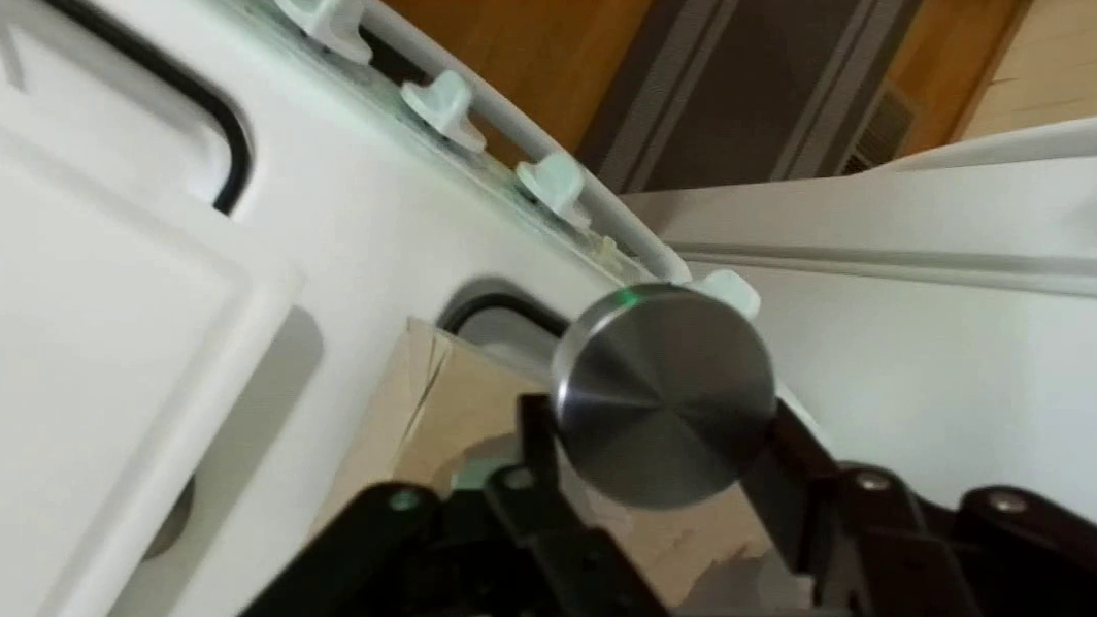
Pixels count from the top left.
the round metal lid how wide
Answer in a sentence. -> Side to side, the width of the round metal lid is about 4.4 centimetres.
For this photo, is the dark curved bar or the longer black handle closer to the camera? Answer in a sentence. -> Between the longer black handle and the dark curved bar, the nearer to the camera turns out to be the longer black handle.
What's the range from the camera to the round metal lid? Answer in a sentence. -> The distance from the camera to the round metal lid is 15.0 centimetres.
